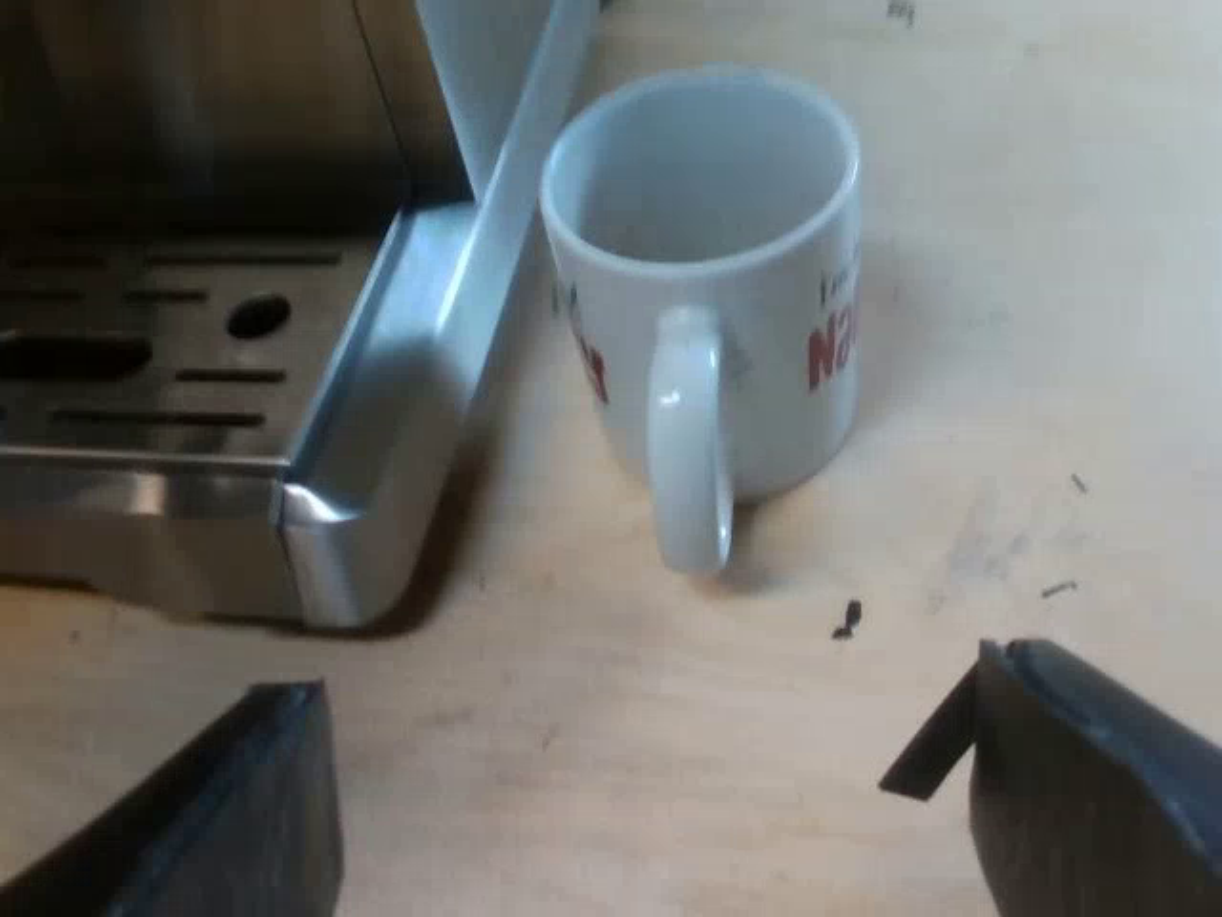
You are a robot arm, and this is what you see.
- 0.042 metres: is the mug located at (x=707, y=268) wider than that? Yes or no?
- Yes
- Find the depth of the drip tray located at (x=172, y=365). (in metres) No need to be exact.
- 0.33 metres
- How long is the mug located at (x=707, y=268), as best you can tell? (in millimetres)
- 137 millimetres
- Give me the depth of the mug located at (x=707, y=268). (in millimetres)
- 273 millimetres
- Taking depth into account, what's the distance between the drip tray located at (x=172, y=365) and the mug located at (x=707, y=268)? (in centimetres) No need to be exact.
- 16 centimetres
